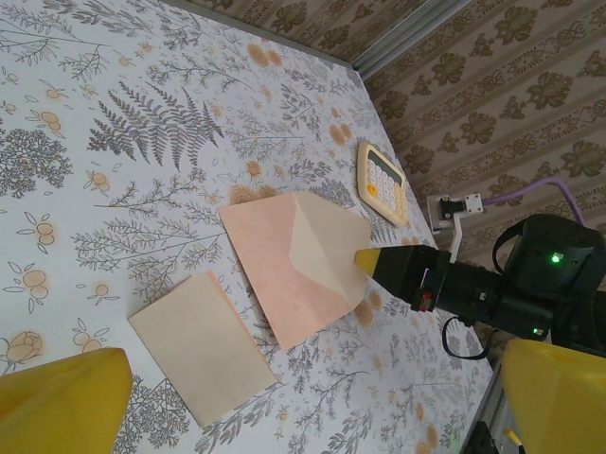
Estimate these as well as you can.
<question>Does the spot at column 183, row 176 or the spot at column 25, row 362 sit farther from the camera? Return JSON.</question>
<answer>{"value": "spot at column 183, row 176"}</answer>
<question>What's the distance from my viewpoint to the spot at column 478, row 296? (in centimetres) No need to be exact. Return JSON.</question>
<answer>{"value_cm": 37}</answer>
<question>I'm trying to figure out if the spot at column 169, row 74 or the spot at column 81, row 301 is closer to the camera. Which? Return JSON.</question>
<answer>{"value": "spot at column 81, row 301"}</answer>
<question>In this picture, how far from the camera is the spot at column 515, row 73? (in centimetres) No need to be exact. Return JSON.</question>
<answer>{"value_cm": 70}</answer>
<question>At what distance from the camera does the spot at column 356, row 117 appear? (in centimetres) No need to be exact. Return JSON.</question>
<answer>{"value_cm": 72}</answer>
